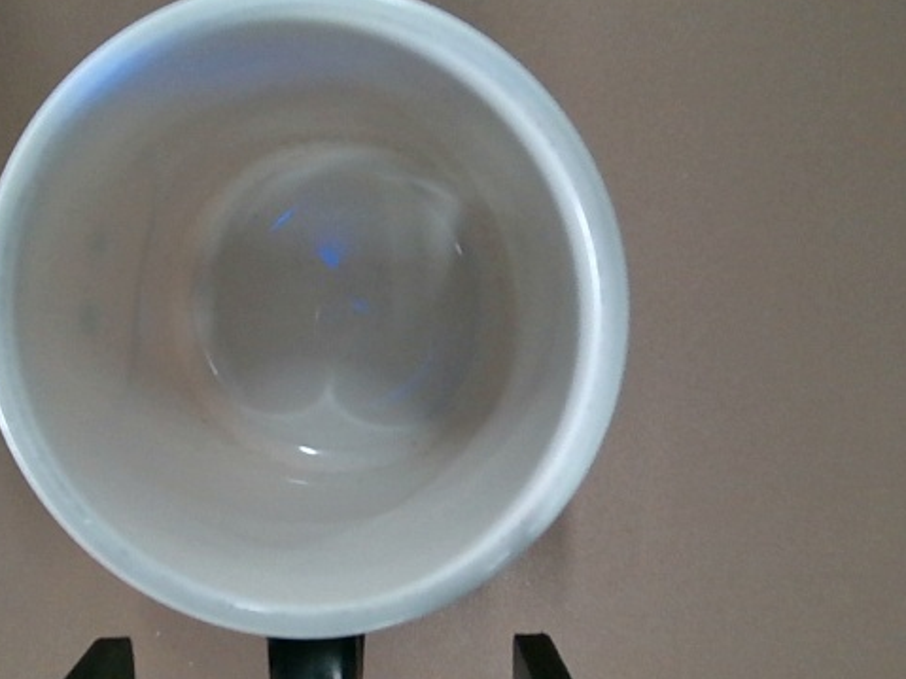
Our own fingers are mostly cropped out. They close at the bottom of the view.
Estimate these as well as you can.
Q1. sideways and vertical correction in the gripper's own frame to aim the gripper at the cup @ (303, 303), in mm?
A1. Go 7 mm left and 78 mm up.

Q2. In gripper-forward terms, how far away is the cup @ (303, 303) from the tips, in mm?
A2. 33 mm ahead.

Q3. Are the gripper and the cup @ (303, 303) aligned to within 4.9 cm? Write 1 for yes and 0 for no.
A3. 0

